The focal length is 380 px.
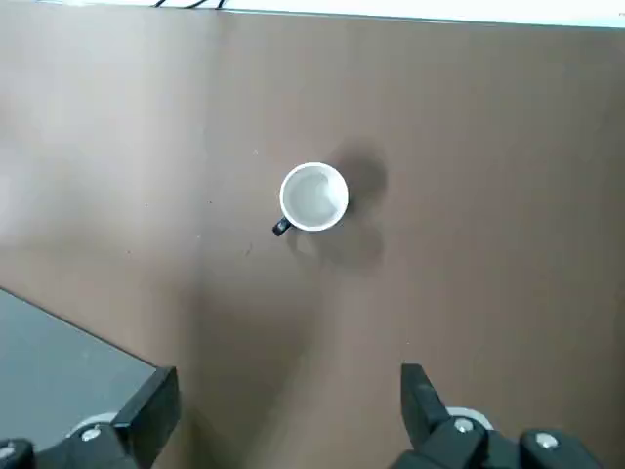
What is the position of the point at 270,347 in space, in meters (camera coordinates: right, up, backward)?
(-0.070, -0.183, -0.622)

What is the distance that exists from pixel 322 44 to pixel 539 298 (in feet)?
1.80

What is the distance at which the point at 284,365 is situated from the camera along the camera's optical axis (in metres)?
0.62

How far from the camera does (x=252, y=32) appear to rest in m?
0.59

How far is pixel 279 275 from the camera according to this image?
2.022 ft

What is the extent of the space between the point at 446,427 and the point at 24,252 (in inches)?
27.92

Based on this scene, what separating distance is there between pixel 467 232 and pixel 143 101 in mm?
563

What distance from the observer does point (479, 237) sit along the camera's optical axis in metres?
0.62

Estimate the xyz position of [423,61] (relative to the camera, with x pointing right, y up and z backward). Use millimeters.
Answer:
(176, 282, -605)

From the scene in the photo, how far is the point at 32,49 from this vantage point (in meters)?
0.59

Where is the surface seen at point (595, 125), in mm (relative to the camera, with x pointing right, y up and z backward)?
(464, 182, -618)

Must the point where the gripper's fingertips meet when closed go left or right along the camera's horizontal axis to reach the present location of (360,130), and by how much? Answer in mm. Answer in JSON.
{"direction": "right", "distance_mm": 84}

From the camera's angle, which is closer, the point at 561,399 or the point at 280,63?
the point at 280,63

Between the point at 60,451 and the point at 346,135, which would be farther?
the point at 346,135

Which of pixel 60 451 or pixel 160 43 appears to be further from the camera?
pixel 160 43

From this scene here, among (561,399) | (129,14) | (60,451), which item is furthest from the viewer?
(561,399)

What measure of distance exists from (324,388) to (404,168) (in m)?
0.39

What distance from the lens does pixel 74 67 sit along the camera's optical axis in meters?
0.59

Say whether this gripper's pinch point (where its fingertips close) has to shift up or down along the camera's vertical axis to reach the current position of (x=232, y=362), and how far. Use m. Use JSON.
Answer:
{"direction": "down", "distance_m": 0.154}

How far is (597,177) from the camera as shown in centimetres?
62.3

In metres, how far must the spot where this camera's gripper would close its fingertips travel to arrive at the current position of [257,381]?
0.51

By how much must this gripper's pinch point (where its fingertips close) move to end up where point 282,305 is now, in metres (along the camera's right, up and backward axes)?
(-0.042, -0.058, -0.463)

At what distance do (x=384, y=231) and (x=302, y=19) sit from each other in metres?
0.36

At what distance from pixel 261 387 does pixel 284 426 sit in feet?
0.26

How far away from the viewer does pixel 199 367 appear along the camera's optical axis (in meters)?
0.62

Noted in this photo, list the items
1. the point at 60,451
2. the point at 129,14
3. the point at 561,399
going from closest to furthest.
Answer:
the point at 60,451 → the point at 129,14 → the point at 561,399

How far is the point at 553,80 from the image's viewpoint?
2.010 ft
